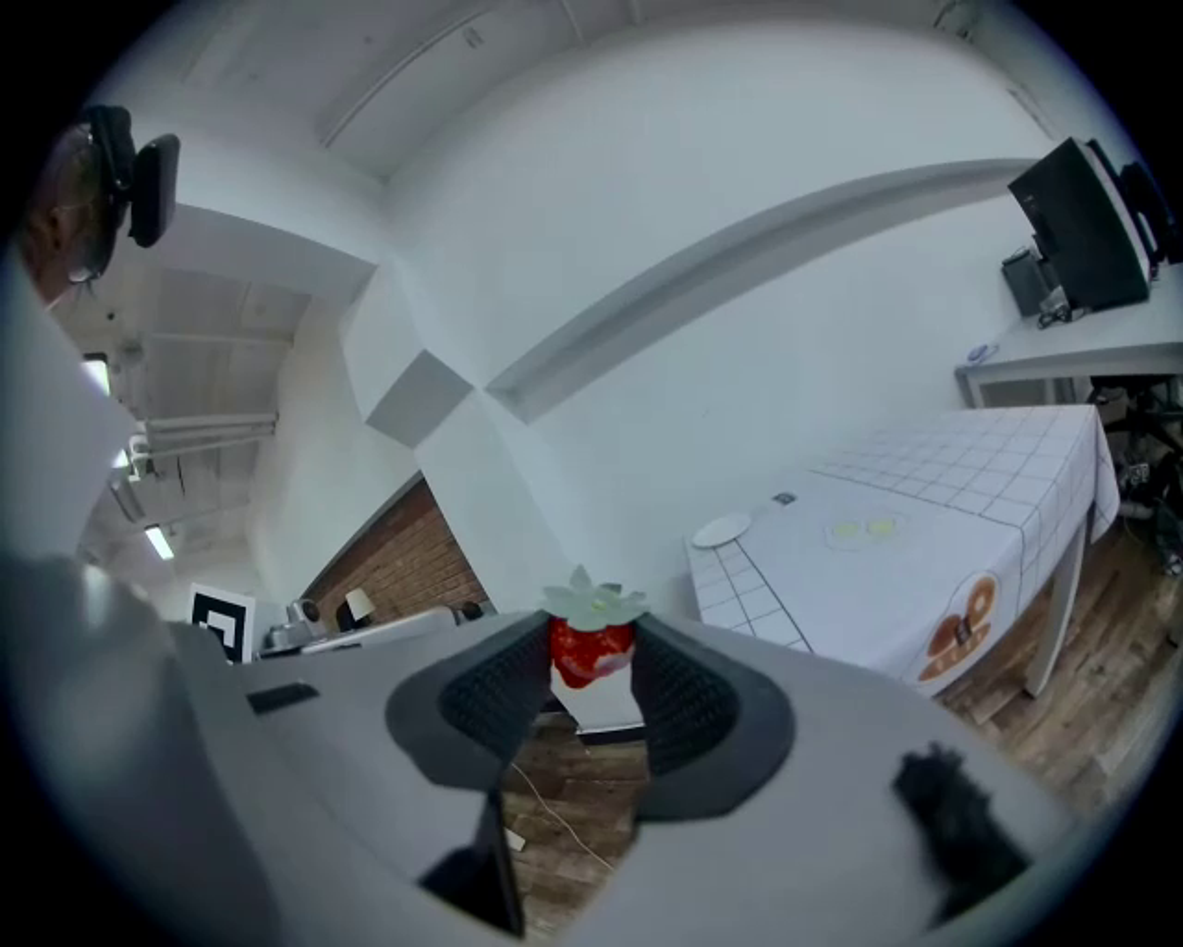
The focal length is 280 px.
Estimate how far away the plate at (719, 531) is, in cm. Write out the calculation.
Actual size ≈ 16.1 cm
Edge pixels: (691, 544), (751, 518)
Size in pixels = sqrt((751 - 691)^2 + (544 - 518)^2) = 65 px
Distance = focal length * actual size / size in pixels = 280 * 16.1 / 65 = 69.4 cm
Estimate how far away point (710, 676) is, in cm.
6.3
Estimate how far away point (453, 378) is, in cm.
81.2
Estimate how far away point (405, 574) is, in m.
1.40
